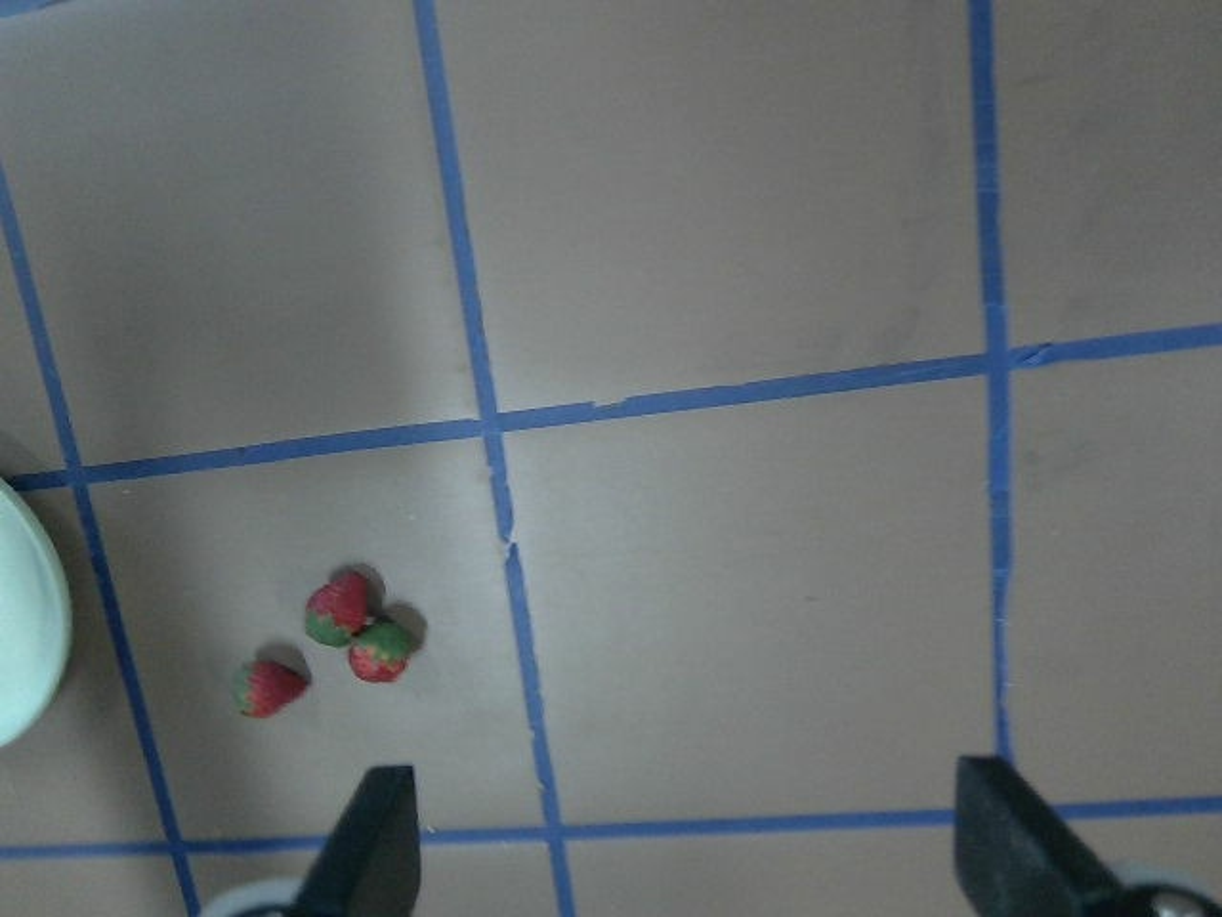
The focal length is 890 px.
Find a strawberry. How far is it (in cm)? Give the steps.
Location: (264, 686)
Opposite edges: (233, 689), (304, 689)
Apparent size = 304 − 233 = 71 px
Real size ≈ 3.6 cm
Depth = focal length × real size / apparent size = 890 × 3.6 / 71 = 45.1 cm
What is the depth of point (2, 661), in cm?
50.8
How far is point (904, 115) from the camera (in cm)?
39.0
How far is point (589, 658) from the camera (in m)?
0.47
